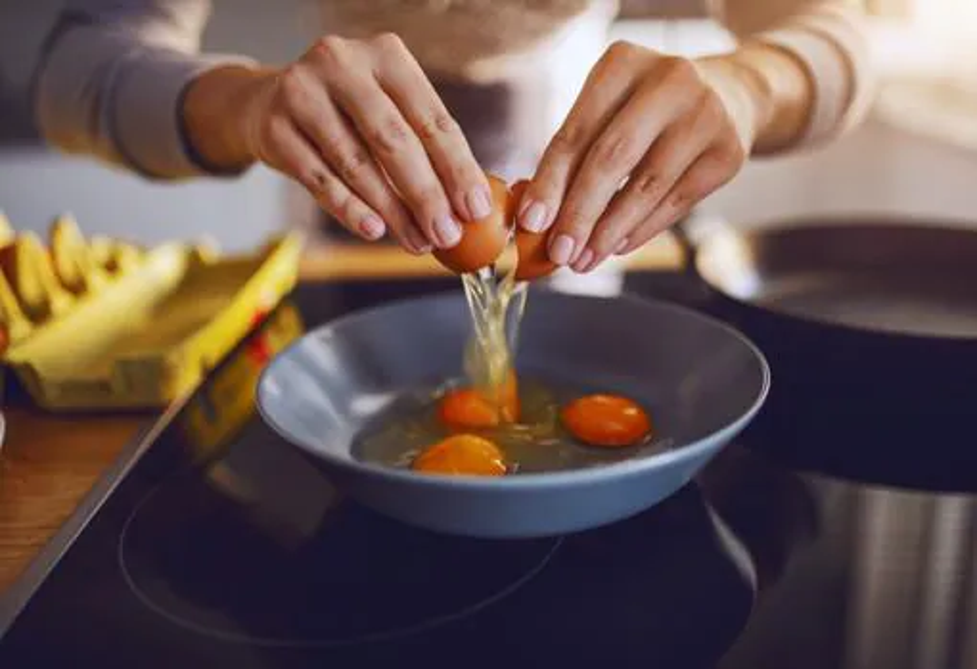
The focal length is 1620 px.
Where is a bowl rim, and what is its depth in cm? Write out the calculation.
Pixel: (527, 478)
Endpoints: (263, 416), (765, 401)
Apparent span = sqrt((765 - 263)^2 + (416 - 401)^2) = 502 px
Actual span ≈ 22.5 cm
Distance = focal length * actual span / apparent span = 1620 * 22.5 / 502 = 72.6 cm
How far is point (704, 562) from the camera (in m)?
0.779
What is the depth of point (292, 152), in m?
0.853
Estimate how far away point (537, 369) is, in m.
0.967
